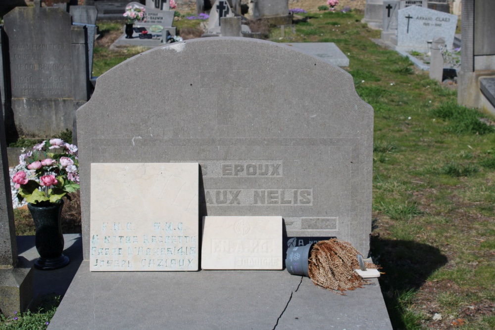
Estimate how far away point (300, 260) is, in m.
3.54
